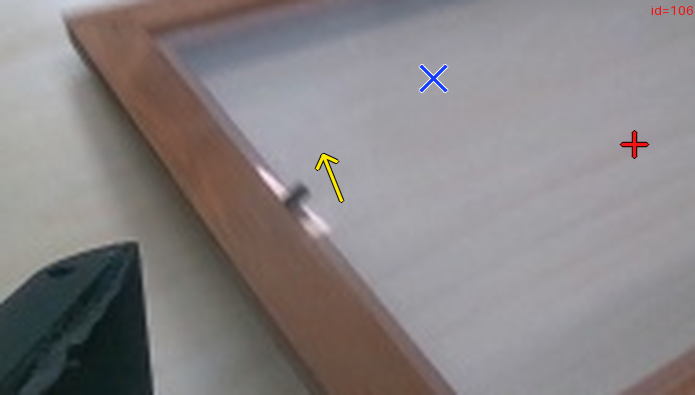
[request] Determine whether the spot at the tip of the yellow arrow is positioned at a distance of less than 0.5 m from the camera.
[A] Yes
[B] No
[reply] A
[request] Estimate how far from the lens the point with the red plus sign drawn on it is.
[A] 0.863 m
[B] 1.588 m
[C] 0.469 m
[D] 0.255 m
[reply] D
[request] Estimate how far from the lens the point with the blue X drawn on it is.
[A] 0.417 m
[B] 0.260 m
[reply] B
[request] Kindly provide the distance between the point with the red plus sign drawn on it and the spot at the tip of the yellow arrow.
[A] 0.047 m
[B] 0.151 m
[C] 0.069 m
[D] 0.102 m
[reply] D
